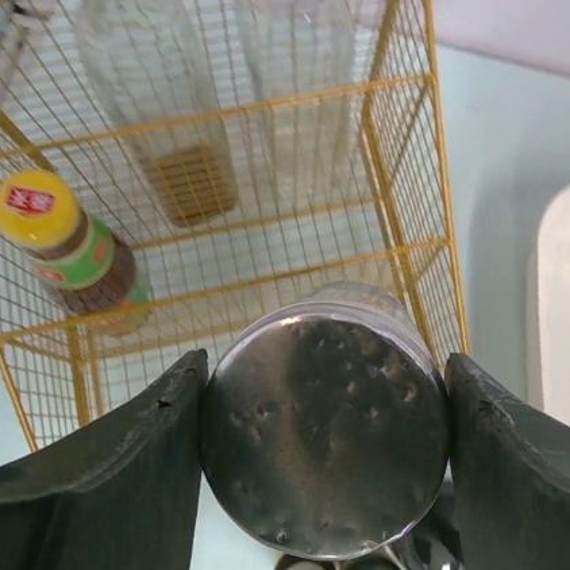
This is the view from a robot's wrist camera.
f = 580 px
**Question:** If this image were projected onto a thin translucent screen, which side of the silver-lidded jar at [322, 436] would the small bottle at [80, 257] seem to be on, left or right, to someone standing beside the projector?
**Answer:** Left

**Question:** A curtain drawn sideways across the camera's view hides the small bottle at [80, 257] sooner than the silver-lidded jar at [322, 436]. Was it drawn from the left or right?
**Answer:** Left

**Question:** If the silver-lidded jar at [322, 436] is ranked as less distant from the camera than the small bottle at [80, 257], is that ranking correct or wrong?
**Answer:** Correct

